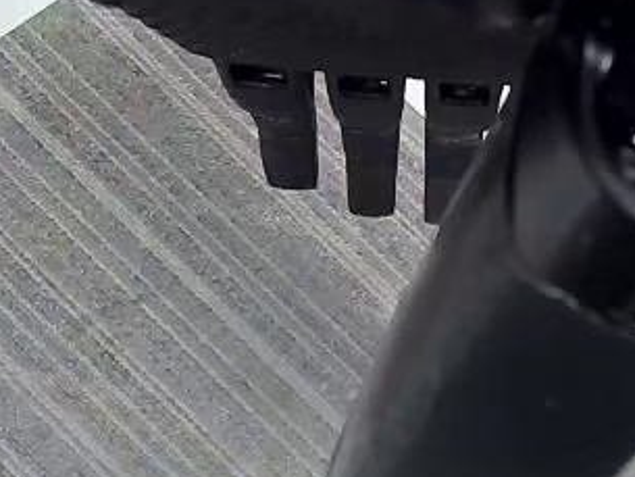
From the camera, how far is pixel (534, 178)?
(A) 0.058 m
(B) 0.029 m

(A)

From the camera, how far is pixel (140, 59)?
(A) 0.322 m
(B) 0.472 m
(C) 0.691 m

(C)

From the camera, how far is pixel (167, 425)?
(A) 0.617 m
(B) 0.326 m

(A)

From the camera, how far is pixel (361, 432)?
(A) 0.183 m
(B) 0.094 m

(B)

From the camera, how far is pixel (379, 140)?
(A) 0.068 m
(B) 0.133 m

(B)

